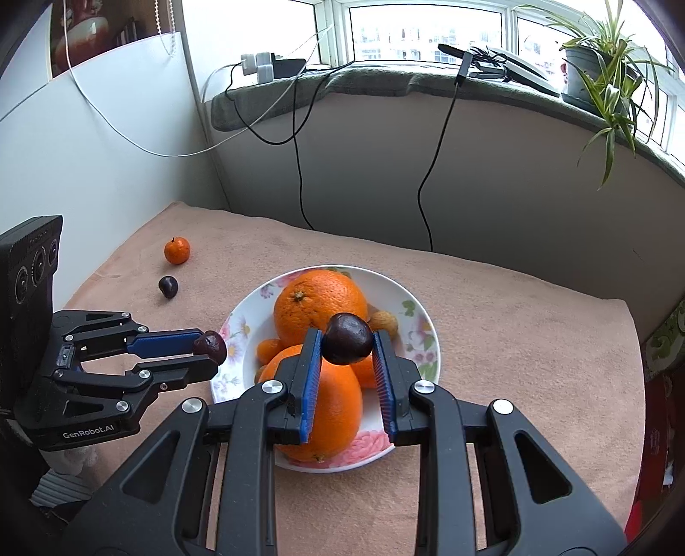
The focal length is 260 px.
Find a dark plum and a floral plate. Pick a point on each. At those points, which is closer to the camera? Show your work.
Dark plum: pixel (346, 337), depth ≈ 11.1 cm
Floral plate: pixel (422, 334), depth ≈ 19.1 cm
Comparison: 11.1 < 19.1
Closer to the camera: dark plum
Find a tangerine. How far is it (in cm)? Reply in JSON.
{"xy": [176, 250], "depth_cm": 31.6}
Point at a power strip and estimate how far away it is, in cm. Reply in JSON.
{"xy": [266, 66], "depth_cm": 37.0}
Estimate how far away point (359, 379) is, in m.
0.169
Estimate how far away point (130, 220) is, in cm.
38.9
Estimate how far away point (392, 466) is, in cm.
14.4
